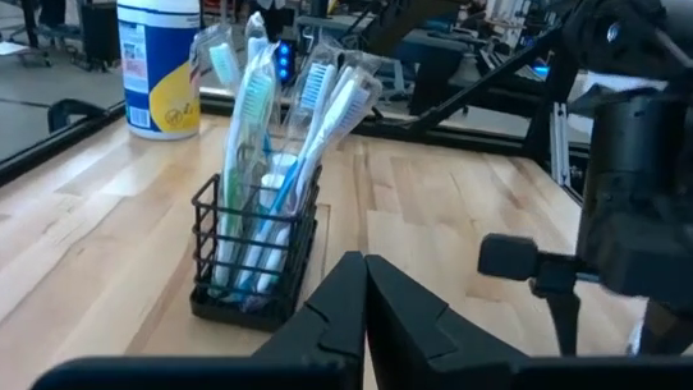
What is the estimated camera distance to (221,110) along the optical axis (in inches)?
28.69

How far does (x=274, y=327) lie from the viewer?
31.4 centimetres

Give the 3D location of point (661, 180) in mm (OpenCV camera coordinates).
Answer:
(184, -8, 250)

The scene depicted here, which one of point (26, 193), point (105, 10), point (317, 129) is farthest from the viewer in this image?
point (105, 10)

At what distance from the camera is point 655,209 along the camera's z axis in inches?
9.84

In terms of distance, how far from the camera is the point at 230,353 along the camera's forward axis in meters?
0.294

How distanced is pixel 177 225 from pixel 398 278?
377mm

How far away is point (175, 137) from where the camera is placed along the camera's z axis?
0.602 m

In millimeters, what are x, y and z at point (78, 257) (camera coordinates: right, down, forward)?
(-237, 55, 351)

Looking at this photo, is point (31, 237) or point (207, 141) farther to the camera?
point (207, 141)

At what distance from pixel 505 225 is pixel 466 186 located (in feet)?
0.356

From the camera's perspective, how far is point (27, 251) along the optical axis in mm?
348

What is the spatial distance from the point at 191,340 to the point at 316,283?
12.1cm

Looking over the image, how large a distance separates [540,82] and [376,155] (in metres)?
0.339

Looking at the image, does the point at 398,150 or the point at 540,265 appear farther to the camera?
the point at 398,150

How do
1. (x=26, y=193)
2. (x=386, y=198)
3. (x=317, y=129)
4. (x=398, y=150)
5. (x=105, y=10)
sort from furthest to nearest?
1. (x=105, y=10)
2. (x=398, y=150)
3. (x=386, y=198)
4. (x=26, y=193)
5. (x=317, y=129)

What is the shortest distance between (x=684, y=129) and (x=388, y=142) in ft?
1.686

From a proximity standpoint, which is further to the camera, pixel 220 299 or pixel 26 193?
pixel 26 193

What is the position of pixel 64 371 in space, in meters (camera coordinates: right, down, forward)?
(-0.024, 0.015, 0.034)

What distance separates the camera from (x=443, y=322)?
6.9cm

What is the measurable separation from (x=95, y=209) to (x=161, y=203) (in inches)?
2.59

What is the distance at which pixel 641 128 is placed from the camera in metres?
0.252

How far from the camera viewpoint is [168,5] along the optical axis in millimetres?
525
